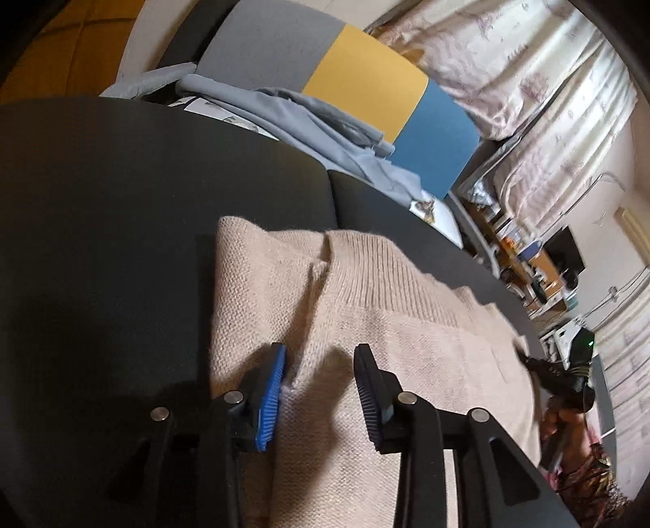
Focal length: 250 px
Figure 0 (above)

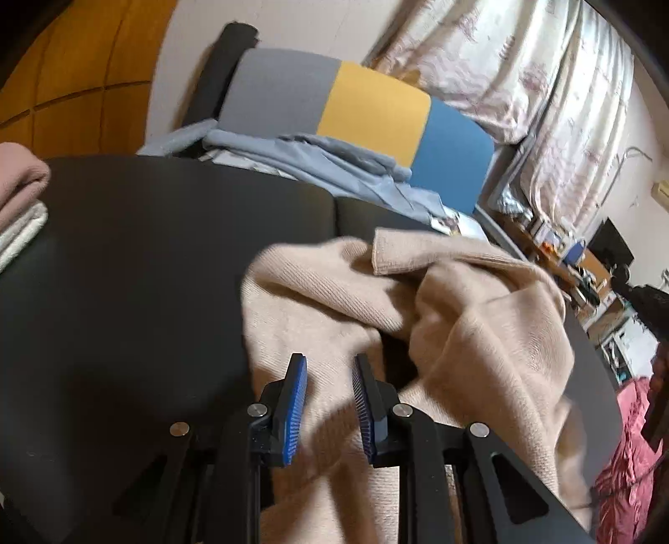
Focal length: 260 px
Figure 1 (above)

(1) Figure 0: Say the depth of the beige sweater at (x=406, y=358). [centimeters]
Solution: 15.9 cm
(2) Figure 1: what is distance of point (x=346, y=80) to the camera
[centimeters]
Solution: 70.2 cm
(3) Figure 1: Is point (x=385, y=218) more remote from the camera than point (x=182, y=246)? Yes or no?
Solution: yes
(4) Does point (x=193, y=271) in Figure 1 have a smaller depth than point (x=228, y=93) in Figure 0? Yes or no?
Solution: yes
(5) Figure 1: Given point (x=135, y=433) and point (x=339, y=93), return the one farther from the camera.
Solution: point (x=339, y=93)
